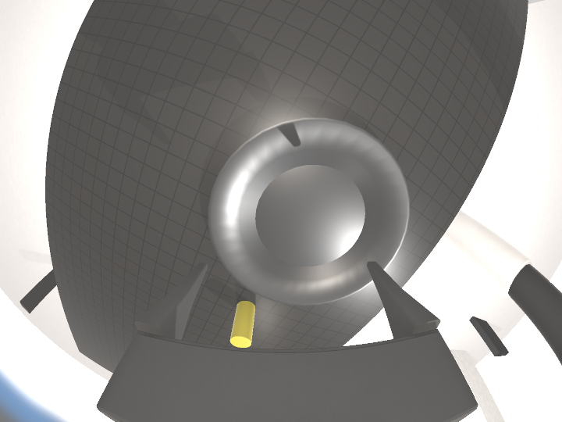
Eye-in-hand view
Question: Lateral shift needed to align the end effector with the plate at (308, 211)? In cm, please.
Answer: That's 2.0 cm to the right.

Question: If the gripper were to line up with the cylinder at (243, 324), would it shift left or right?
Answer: Left, judging by the image.

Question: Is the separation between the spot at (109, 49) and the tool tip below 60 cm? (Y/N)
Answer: Y

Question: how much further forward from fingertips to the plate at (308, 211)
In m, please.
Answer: Close to 0.083 m.

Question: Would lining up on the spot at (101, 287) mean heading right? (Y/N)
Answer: N

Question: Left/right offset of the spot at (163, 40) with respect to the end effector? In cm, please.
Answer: I'd say 11.2 cm to the left.

